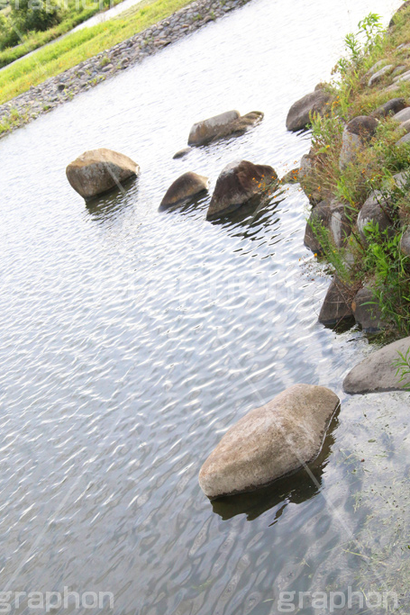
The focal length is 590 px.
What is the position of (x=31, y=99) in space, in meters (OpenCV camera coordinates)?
(-13.93, -16.76, 47.48)

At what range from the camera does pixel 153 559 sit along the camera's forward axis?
22.3 feet

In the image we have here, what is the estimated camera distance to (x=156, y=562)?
266 inches

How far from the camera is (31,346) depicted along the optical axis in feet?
43.6

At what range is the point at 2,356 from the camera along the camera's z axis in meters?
13.6

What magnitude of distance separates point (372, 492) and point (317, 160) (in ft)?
24.2

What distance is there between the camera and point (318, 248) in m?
10.7

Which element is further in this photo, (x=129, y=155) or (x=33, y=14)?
(x=33, y=14)

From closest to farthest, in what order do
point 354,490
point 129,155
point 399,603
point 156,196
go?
point 399,603, point 354,490, point 156,196, point 129,155

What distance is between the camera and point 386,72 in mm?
12260

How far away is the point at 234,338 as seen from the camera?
32.5ft

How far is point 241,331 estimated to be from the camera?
10.0 metres

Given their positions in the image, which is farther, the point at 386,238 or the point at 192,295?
the point at 192,295

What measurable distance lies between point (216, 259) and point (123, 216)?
6.40 meters

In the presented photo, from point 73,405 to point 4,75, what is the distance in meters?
57.8

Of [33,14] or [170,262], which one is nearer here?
[170,262]

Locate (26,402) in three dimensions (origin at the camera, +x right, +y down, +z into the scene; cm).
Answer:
(-342, 181, 1138)

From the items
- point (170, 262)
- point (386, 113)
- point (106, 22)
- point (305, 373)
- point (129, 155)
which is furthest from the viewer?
point (106, 22)

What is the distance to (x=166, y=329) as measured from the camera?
11200 mm

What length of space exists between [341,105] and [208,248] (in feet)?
13.7

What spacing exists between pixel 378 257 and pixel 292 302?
7.64 ft

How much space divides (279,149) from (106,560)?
38.7 feet

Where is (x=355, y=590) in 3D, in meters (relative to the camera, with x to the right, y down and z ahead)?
(1.34, 2.52, 5.34)
